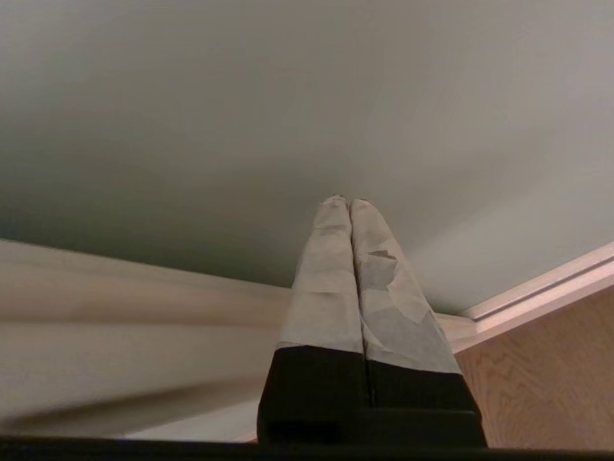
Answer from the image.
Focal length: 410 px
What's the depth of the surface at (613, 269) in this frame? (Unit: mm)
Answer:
626 millimetres
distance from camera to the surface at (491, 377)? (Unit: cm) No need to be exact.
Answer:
74 centimetres
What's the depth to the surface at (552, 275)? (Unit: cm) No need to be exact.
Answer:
65 centimetres
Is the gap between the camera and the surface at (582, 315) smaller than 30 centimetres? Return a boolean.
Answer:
false
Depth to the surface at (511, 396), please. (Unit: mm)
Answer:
718 millimetres
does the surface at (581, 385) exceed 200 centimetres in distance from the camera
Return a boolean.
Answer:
false
